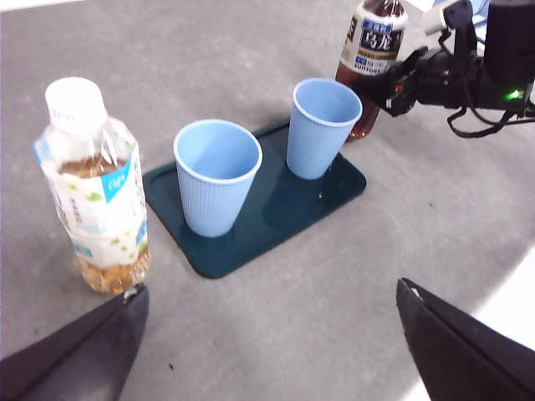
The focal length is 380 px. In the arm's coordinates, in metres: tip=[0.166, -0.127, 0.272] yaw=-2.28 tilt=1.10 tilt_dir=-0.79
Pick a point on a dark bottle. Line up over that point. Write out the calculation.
Dark bottle: pixel (376, 38)
Spot straight below the gripper: below the image
Error right in the image ≈ 0.134 m
Error up in the image ≈ 0.385 m
Image right, in the arm's axes = (cos(yaw), sin(yaw)) = (cos(-2.28), sin(-2.28)) = (-0.651, -0.759)
Image up, in the arm's axes = (-sin(yaw), cos(yaw)) = (0.759, -0.651)
Move = error right × image right + error up × image up = 0.134 × (-0.651, -0.759) + 0.385 × (0.759, -0.651) = (0.205, -0.352) m
New position = tip + move = (0.166, -0.127) + (0.205, -0.352) = (0.371, -0.479) m
Length of the move = √(0.205² + (-0.352)²) = 0.407 m
Lined up before the move (within 0.02 m)? 0.407 ≥ 0.02, so no
